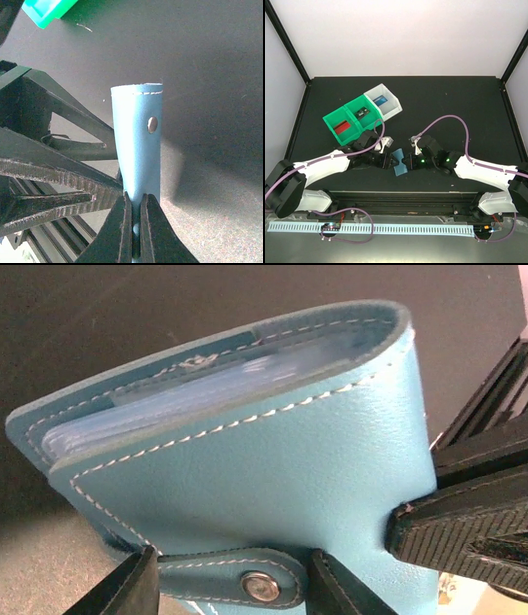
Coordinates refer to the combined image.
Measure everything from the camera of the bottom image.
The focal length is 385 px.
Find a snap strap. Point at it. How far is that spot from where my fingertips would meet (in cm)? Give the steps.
Where the fingertips would meet: pixel (232, 573), depth ≈ 9.6 cm
Snap strap: pixel (199, 577), depth ≈ 9.2 cm
Forward = object depth - fingertip depth = 9.2 - 9.6 = -0.4 cm
Right of the fingertips ≈ -0.8 cm
Down from the fingertips ≈ 0.0 cm
Total distance = √(forward² + right² + down²) = √((-0.4)² + (-0.8)² + 0.0²) = 0.9 cm
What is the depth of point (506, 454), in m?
0.08
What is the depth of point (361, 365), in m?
0.06
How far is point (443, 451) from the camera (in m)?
0.09
